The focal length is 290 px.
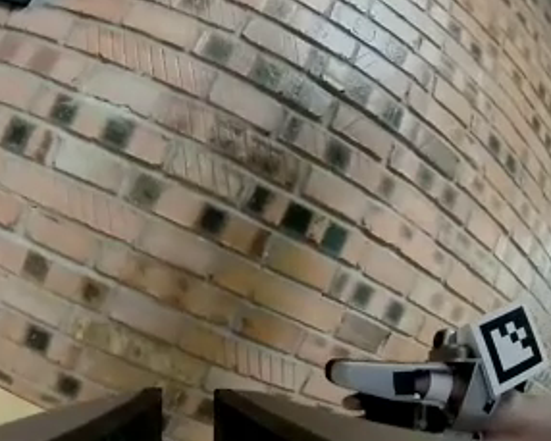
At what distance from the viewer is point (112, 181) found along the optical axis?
1.230 ft

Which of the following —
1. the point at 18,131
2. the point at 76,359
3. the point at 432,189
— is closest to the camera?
the point at 18,131

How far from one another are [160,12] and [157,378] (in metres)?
0.598

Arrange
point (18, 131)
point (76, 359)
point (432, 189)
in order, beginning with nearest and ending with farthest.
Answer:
point (18, 131) → point (76, 359) → point (432, 189)

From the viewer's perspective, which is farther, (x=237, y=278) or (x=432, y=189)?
(x=432, y=189)

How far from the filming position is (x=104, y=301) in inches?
14.75

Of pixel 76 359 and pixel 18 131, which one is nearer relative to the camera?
pixel 18 131

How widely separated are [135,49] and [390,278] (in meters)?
0.570

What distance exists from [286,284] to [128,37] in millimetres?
461

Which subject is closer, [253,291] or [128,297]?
[128,297]

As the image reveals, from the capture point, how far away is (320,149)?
479mm

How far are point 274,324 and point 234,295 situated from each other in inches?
3.43

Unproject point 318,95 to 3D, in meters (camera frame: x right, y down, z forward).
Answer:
(0.076, -0.202, 0.476)

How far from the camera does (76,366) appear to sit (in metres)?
0.358

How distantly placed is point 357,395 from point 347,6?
602 millimetres

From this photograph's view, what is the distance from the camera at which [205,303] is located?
1.401ft

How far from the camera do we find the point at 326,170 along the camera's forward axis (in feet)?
1.588

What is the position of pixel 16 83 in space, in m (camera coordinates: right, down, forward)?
(-0.377, -0.233, 0.315)

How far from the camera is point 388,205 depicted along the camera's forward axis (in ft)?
1.729

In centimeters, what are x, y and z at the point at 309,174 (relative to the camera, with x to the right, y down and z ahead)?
(5.4, -7.3, 47.4)

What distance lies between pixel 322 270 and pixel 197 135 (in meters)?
0.292

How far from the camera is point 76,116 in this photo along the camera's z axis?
35.2cm

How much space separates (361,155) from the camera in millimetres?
505
